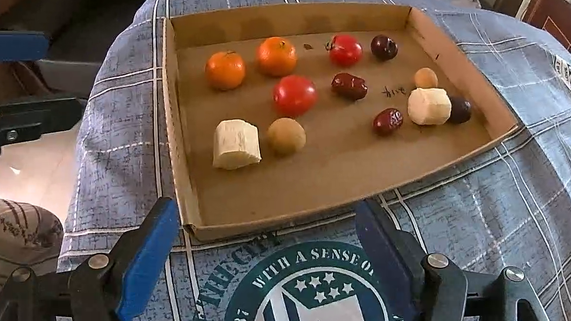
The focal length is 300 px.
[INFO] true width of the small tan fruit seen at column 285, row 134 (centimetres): 2.6
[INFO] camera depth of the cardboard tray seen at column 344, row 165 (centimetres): 21.4
